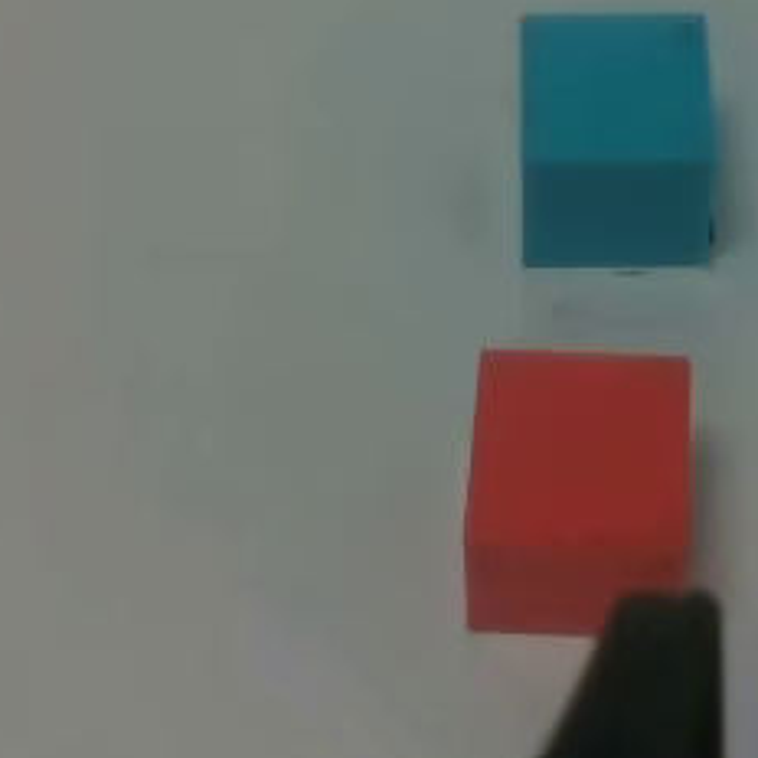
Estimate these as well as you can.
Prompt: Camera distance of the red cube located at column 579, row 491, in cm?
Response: 36.2

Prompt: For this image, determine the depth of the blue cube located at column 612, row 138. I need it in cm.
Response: 41.2

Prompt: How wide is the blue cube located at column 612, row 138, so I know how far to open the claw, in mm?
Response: 41

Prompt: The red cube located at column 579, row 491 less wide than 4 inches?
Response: yes

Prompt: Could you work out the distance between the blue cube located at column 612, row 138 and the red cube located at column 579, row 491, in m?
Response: 0.083

